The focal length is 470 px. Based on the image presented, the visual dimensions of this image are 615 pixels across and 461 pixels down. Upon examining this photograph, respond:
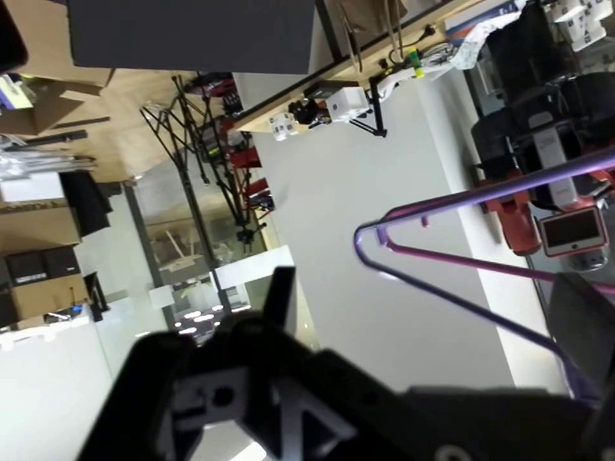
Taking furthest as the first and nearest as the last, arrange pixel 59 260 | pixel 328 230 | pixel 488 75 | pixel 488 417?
pixel 59 260, pixel 328 230, pixel 488 75, pixel 488 417

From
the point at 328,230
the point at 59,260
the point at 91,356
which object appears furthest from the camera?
the point at 91,356

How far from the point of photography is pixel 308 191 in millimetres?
2653

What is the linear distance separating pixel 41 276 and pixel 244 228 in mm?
1687

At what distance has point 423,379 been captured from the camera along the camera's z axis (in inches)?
93.82

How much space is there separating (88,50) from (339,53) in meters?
1.211

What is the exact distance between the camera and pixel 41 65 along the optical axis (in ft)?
5.761

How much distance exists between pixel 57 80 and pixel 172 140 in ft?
5.777

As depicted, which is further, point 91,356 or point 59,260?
point 91,356

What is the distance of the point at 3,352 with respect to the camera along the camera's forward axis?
12.622 feet

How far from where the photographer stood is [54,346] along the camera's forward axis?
411.6cm

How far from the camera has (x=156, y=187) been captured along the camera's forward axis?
4892 mm

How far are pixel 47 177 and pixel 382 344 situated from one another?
3.016 m

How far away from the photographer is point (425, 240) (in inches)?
88.52

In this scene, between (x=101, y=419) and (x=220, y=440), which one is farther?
(x=220, y=440)

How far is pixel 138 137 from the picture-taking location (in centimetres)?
392.6

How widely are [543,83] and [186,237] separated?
149.70 inches

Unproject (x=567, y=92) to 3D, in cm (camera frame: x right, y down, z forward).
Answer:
(112.4, -59.7, 196.6)

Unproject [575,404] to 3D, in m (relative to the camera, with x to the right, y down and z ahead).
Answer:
(0.053, 0.035, 0.090)

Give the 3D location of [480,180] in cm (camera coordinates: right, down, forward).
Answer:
(87.4, -25.2, 232.9)

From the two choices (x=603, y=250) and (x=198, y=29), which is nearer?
(x=198, y=29)

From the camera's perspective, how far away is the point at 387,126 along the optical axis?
2290mm

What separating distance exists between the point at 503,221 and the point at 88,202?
3398 mm
